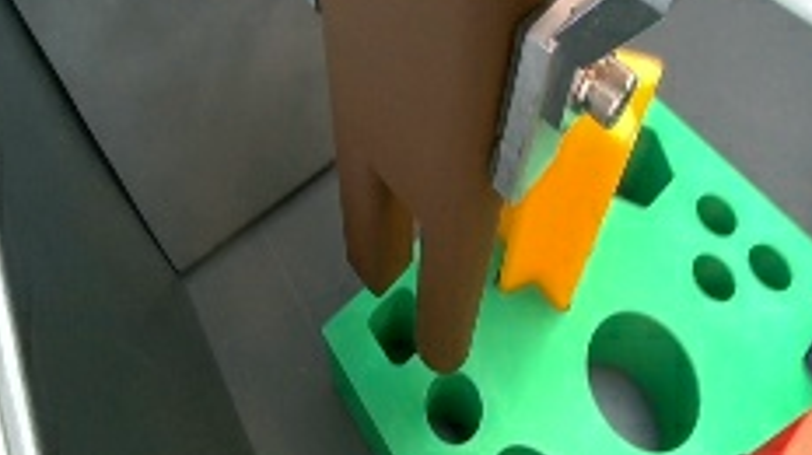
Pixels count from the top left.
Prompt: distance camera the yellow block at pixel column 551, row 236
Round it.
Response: approx. 26 cm

